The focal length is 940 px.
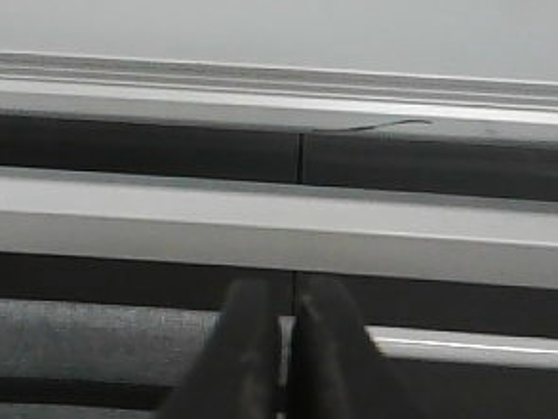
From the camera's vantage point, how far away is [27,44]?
25.7 centimetres

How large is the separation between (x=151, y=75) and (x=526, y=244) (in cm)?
12.4

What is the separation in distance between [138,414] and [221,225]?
10.2 centimetres

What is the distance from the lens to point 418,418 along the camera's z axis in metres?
0.086

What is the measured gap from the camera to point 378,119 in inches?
10.26

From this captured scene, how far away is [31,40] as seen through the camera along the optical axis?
0.256 meters

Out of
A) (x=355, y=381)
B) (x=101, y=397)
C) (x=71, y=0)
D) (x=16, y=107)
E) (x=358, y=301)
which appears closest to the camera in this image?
(x=355, y=381)

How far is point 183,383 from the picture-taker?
0.089 m

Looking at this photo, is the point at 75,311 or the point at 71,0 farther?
the point at 75,311

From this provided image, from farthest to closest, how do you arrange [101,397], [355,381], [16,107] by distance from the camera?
[101,397], [16,107], [355,381]

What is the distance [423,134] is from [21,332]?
0.160 m

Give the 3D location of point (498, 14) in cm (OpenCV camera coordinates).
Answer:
(5.7, -5.0, 23.9)

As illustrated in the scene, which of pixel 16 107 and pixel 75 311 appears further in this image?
pixel 75 311

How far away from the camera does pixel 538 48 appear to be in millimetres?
246

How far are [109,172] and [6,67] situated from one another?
49 millimetres

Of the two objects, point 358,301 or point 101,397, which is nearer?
point 358,301

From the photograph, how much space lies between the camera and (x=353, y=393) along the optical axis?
0.088 meters

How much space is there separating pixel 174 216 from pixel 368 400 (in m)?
0.207

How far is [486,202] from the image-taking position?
0.291 m

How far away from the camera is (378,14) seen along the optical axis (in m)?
0.242

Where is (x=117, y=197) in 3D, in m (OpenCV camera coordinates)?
(-0.050, -0.004, 0.292)

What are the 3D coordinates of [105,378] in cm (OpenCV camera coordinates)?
(-6.1, 5.9, 34.6)

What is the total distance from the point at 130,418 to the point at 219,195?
0.109 metres
